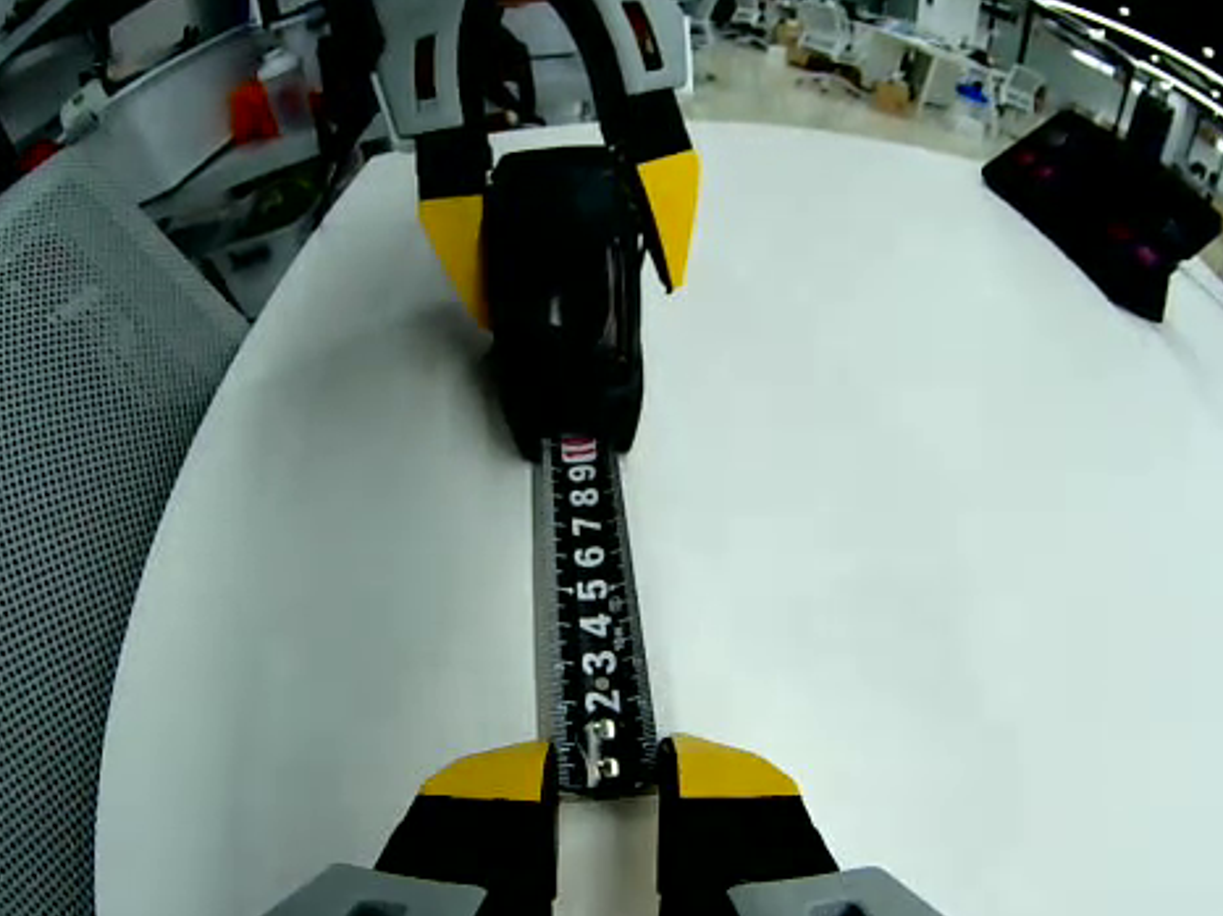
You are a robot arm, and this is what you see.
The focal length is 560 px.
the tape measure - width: 0.026 metres.
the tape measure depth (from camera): 0.125 metres.
